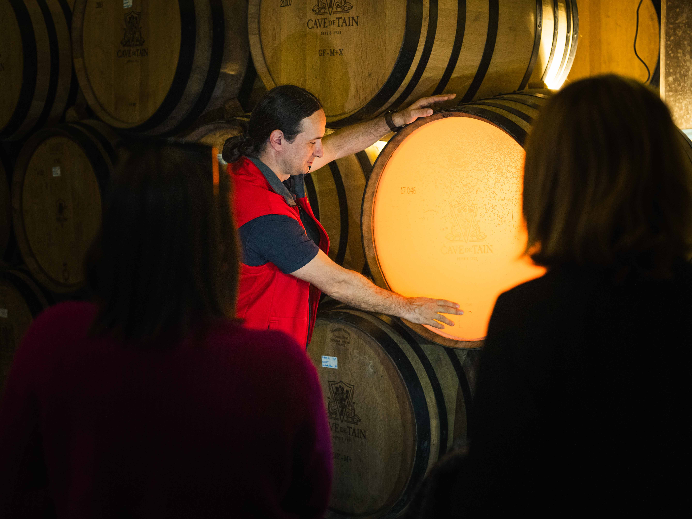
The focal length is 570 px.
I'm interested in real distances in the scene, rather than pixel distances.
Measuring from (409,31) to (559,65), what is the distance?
0.70 m

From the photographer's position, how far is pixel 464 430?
2.16 m

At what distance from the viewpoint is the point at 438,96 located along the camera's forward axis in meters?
1.98

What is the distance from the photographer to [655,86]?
10.1 ft

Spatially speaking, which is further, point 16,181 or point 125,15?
point 16,181

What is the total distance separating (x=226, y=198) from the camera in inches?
38.7

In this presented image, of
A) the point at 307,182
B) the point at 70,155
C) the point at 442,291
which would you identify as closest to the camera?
the point at 442,291

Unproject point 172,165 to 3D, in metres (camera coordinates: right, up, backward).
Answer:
(-0.28, 0.15, -0.91)

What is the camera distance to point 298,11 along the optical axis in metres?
2.21

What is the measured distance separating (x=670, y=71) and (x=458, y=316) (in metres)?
1.50

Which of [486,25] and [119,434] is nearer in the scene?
[119,434]

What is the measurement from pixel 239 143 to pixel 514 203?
42.2 inches

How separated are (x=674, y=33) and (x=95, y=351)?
260cm

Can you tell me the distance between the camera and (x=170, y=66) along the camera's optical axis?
8.74 feet

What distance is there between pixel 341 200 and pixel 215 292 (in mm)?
1633

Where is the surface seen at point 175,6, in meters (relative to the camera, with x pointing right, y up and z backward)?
(-0.79, 1.17, -2.62)

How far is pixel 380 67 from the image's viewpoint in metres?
2.05

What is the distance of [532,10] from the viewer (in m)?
2.13

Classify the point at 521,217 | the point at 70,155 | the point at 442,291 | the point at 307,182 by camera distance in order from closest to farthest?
the point at 521,217, the point at 442,291, the point at 307,182, the point at 70,155

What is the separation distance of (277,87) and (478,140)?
76cm

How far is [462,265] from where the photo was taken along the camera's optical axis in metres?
1.89

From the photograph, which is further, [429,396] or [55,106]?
[55,106]

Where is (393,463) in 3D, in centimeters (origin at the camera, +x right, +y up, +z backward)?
(18, -76, -213)
